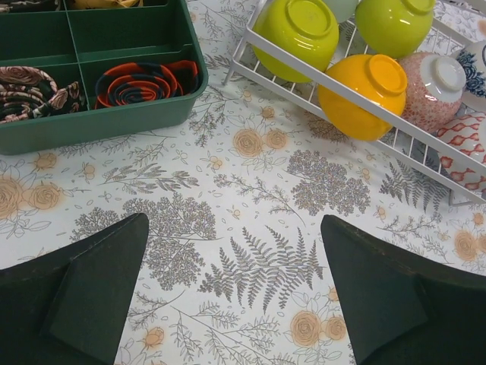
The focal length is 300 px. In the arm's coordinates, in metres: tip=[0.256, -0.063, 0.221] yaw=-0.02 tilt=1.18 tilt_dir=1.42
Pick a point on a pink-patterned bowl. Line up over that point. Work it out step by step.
Pink-patterned bowl: at (436, 76)
Going straight down, the gripper lands at: (183, 248)
Offset right in the picture ~ 0.285 m
Offset up in the picture ~ 0.208 m
Picture right, in the arm's axes = (cos(yaw), sin(yaw)) = (cos(-0.02), sin(-0.02)) = (1.000, -0.020)
Picture up, in the arm's axes = (-sin(yaw), cos(yaw)) = (0.020, 1.000)
Move = offset right * picture right + offset up * picture up = 0.285 * (1.000, -0.020) + 0.208 * (0.020, 1.000) = (0.289, 0.202) m
New position = tip + move = (0.256, -0.063) + (0.289, 0.202) = (0.545, 0.139) m
Length of the move = sqrt(0.289**2 + 0.202**2) = 0.353 m
Lined up to begin with (within 0.02 m)? 0.353 >= 0.02, so no
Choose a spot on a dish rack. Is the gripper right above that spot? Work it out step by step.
Dish rack: at (407, 144)
Going straight down, the gripper lands at: (183, 248)
Offset right in the picture ~ 0.334 m
Offset up in the picture ~ 0.166 m
Picture right, in the arm's axes = (cos(yaw), sin(yaw)) = (cos(-0.02), sin(-0.02)) = (1.000, -0.020)
Picture up, in the arm's axes = (-sin(yaw), cos(yaw)) = (0.020, 1.000)
Move = offset right * picture right + offset up * picture up = 0.334 * (1.000, -0.020) + 0.166 * (0.020, 1.000) = (0.337, 0.159) m
New position = tip + move = (0.256, -0.063) + (0.337, 0.159) = (0.593, 0.096) m
Length of the move = sqrt(0.337**2 + 0.159**2) = 0.373 m
Lined up (within 0.02 m)? 0.373 >= 0.02, so no
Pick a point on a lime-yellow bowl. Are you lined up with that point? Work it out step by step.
Lime-yellow bowl: at (301, 26)
Going straight down, the gripper lands at: (183, 248)
Offset right in the picture ~ 0.104 m
Offset up in the picture ~ 0.240 m
Picture right, in the arm's axes = (cos(yaw), sin(yaw)) = (cos(-0.02), sin(-0.02)) = (1.000, -0.020)
Picture up, in the arm's axes = (-sin(yaw), cos(yaw)) = (0.020, 1.000)
Move = offset right * picture right + offset up * picture up = 0.104 * (1.000, -0.020) + 0.240 * (0.020, 1.000) = (0.109, 0.238) m
New position = tip + move = (0.256, -0.063) + (0.109, 0.238) = (0.365, 0.175) m
Length of the move = sqrt(0.109**2 + 0.238**2) = 0.262 m
Lined up (within 0.02 m)? 0.262 >= 0.02, so no
